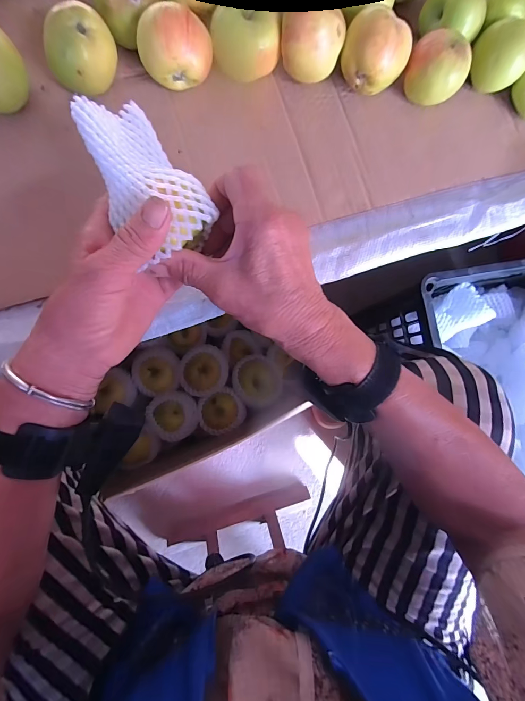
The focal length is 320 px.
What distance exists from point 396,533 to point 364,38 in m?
0.465

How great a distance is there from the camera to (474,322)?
516 millimetres

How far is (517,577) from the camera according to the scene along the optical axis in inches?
7.82

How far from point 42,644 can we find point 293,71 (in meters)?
0.555

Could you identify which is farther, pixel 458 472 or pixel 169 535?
pixel 169 535

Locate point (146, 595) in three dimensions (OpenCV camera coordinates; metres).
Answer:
(-0.112, 0.236, 0.311)

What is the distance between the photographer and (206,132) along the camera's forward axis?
0.335m

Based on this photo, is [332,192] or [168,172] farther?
[332,192]

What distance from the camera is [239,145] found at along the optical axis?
337 mm

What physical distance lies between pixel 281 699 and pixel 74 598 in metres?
0.191

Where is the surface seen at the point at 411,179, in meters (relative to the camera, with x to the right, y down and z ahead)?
(0.162, -0.186, 0.351)

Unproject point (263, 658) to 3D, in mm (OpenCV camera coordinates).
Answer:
(1, 189, 198)

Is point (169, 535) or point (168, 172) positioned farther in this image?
point (169, 535)

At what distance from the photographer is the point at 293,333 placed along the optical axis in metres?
0.224

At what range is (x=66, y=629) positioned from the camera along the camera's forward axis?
0.266 metres

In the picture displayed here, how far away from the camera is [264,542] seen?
695 millimetres

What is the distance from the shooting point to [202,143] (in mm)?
333

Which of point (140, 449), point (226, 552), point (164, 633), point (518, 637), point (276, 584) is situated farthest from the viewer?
point (226, 552)

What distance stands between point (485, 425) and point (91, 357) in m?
0.311

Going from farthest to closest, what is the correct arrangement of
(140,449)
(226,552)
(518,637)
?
(226,552) → (140,449) → (518,637)

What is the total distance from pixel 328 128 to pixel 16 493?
0.426 m

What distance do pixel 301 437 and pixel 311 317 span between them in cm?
56.1

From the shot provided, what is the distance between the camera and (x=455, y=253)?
0.790 metres
